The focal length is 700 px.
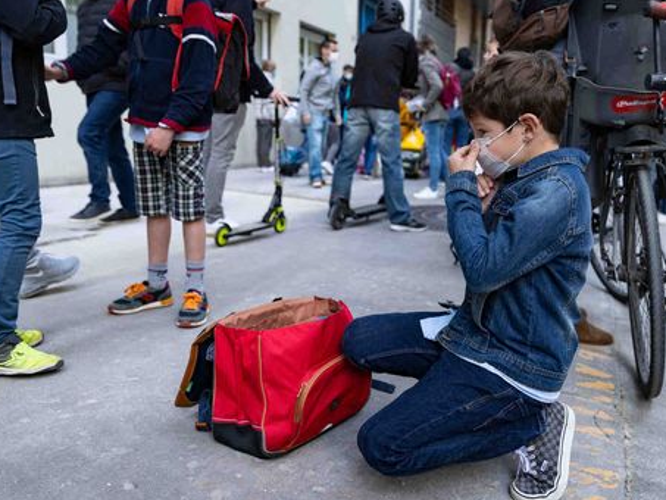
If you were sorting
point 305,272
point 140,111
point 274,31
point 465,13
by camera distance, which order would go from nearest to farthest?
point 140,111
point 305,272
point 274,31
point 465,13

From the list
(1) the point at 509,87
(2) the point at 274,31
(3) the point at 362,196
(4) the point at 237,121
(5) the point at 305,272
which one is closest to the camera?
(1) the point at 509,87

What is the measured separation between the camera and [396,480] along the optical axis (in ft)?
6.79

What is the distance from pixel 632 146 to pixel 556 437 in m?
1.30

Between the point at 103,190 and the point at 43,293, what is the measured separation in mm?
2329

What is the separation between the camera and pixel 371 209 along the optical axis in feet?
21.2

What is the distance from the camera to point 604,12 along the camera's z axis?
2794 mm

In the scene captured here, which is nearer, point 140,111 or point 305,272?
point 140,111

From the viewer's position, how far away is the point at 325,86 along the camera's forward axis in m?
10.4

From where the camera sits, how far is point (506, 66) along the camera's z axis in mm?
2011

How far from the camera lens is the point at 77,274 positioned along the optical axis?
14.3 ft

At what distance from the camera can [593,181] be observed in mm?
3085

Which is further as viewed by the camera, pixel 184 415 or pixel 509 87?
pixel 184 415

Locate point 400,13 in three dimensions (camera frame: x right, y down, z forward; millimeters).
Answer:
(587, -2049, 6081)

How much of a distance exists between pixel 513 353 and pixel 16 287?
1.97 m

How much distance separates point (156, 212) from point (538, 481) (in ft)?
7.53

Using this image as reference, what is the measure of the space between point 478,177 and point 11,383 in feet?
6.23

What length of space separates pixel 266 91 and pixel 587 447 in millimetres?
3383

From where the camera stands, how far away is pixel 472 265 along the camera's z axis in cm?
190

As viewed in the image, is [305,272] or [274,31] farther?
[274,31]

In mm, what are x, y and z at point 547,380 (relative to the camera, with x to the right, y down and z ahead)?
(592, 359, 1960)

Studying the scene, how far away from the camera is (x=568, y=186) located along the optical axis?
1909 millimetres

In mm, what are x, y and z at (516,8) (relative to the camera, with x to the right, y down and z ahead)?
(823, -1084, 3142)
